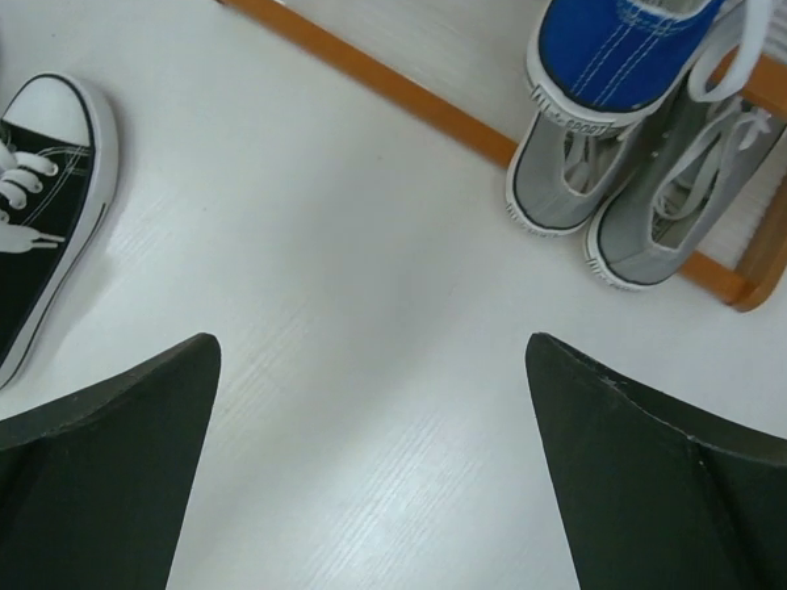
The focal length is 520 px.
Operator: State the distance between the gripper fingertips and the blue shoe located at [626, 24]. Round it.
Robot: Around 0.15 metres, I'd say.
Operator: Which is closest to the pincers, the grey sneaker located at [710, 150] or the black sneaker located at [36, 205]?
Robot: My pick is the grey sneaker.
